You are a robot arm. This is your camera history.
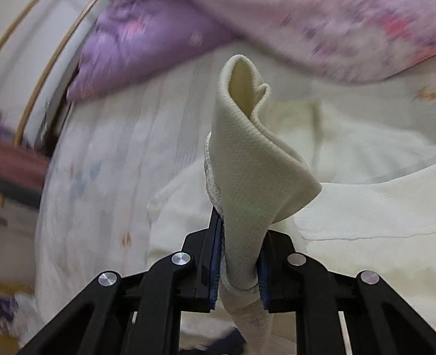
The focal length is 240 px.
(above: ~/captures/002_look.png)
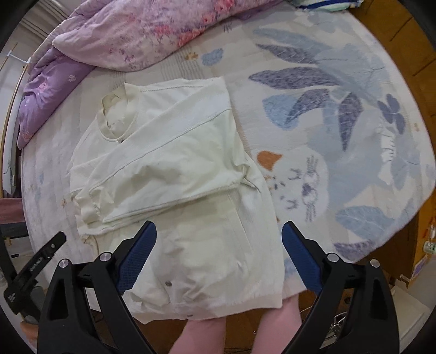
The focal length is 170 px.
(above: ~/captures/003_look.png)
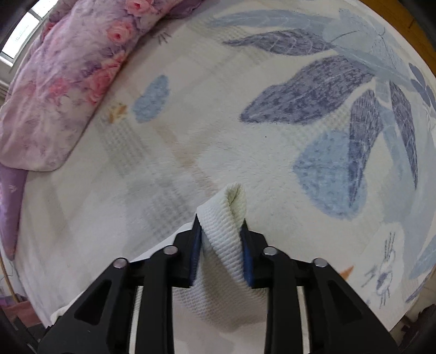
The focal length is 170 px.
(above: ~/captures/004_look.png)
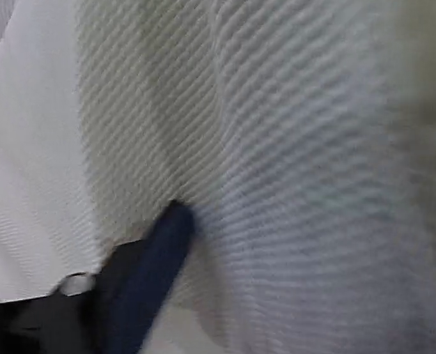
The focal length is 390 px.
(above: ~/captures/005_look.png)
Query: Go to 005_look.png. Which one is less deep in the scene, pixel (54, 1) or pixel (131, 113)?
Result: pixel (131, 113)
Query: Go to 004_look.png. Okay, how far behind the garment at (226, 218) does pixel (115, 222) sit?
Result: 8.4 cm
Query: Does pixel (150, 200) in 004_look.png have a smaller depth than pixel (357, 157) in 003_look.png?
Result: yes
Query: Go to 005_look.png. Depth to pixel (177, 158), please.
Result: 12.2 cm
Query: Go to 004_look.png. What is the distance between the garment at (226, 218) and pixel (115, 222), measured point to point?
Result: 16.5 cm
